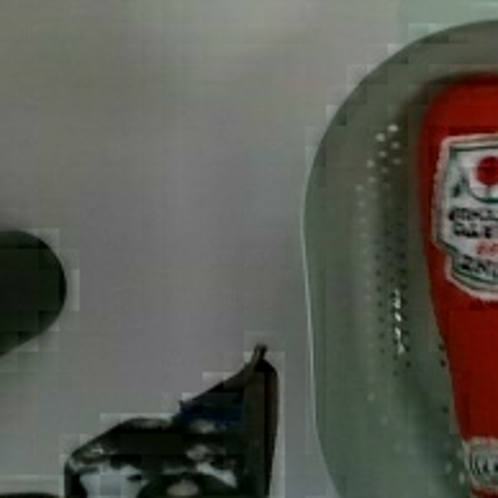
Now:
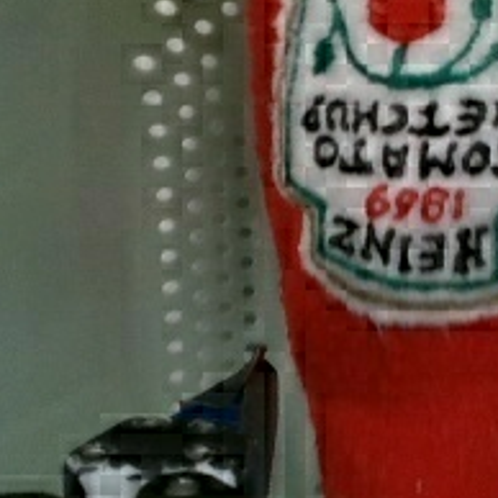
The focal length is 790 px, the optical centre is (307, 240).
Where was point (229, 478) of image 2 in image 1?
on the gripper
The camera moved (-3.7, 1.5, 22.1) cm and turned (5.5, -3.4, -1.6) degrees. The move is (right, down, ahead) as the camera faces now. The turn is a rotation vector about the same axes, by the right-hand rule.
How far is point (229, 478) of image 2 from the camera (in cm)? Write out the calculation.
In image 1: it moves with the camera, so can't triangulate
Depth: about 10.8 cm
